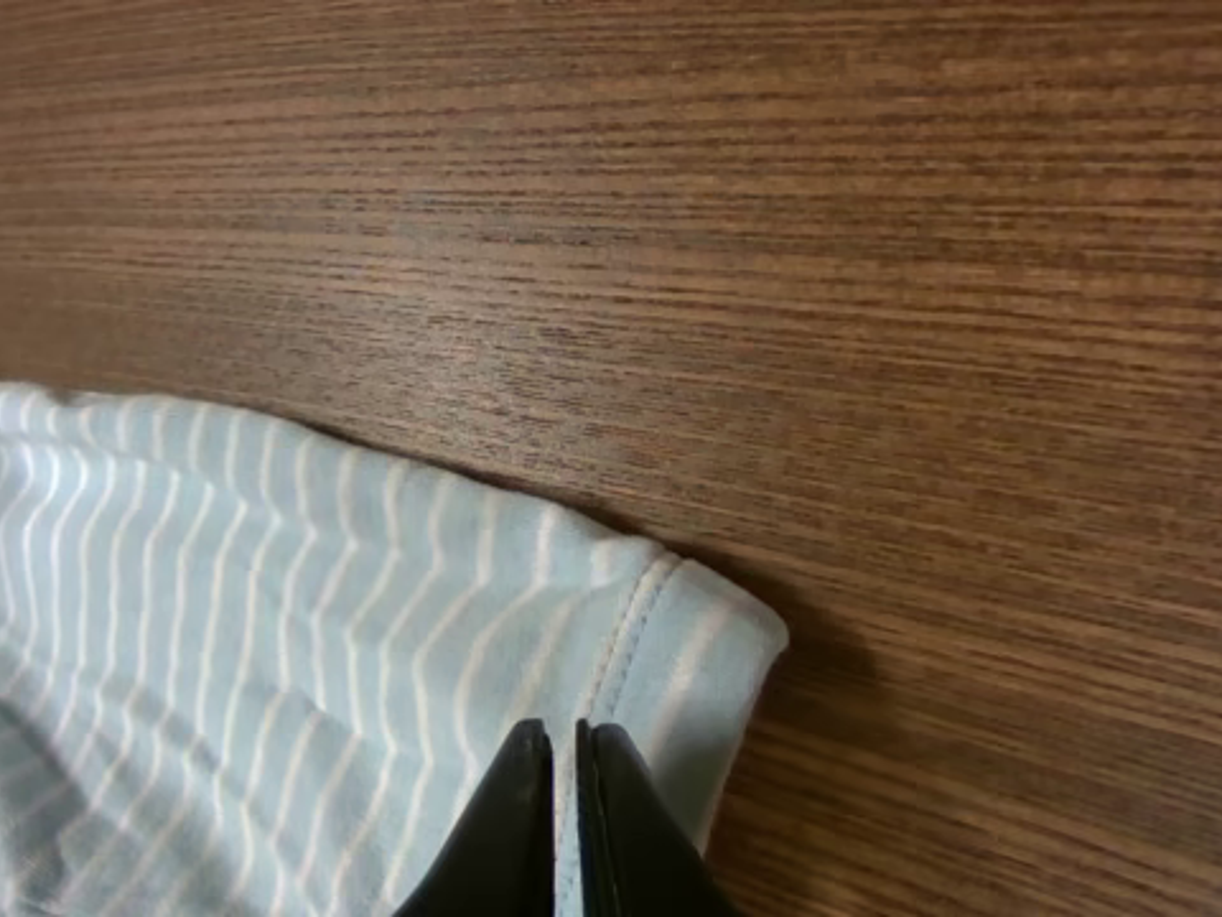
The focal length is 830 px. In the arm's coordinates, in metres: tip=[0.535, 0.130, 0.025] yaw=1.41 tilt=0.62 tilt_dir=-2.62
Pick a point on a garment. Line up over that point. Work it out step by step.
Garment: pixel (215, 625)
Where the gripper would land: (654, 706)
Error right in the image ≈ -0.094 m
Error up in the image ≈ 0.003 m
Image right, in the arm's axes = (cos(yaw), sin(yaw)) = (cos(1.41), sin(1.41)) = (0.160, 0.987)
Image up, in the arm's axes = (-sin(yaw), cos(yaw)) = (-0.987, 0.160)
Move = error right · image right + error up · image up = -0.094 · (0.160, 0.987) + 0.003 · (-0.987, 0.160) = (-0.018, -0.092) m
Target = tip + move = (0.535, 0.130) + (-0.018, -0.092) = (0.517, 0.038) m
Distance to move = √((-0.018)² + (-0.092)²) = 0.094 m
Lined up before moving (within 0.02 m)? 0.094 ≥ 0.02, so no
